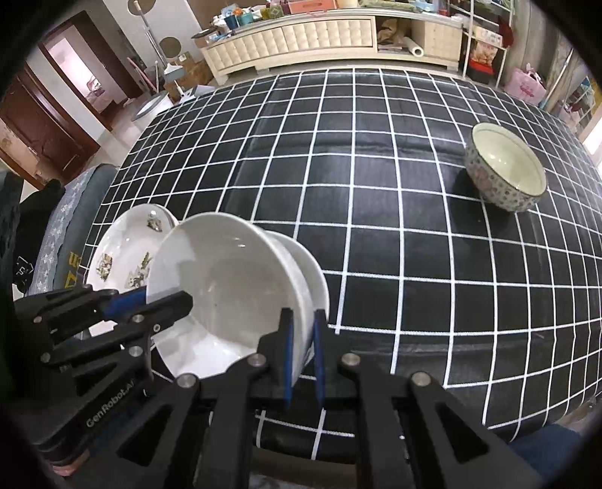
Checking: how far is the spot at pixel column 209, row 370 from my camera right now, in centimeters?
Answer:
13.2 centimeters
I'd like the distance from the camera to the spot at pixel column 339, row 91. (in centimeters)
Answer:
30.1 centimeters
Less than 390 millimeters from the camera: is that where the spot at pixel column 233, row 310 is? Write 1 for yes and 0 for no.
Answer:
1
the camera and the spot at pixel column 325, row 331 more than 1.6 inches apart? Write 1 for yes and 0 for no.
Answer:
1
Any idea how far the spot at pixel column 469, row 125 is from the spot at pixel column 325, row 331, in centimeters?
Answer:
35.2 centimeters
